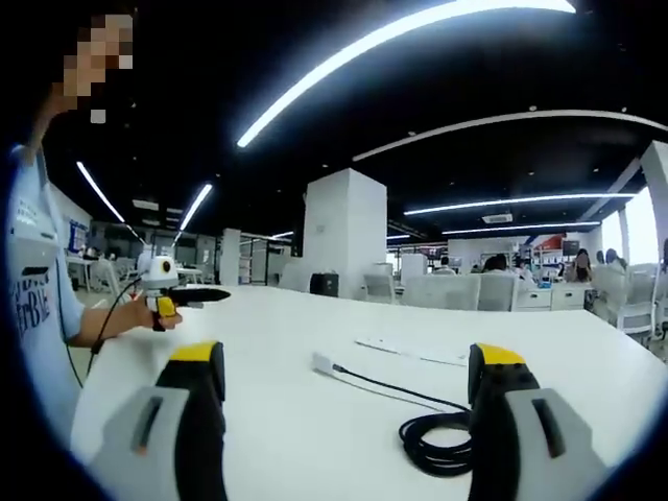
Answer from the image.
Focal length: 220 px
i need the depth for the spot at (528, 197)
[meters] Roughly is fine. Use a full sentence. In this image, the depth of the spot at (528, 197) is roughly 3.7 metres.
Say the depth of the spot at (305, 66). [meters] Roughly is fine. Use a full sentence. The spot at (305, 66) has a depth from the camera of 1.6 metres.
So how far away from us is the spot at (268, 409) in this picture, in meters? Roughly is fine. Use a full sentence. The spot at (268, 409) is at a depth of 0.2 metres.
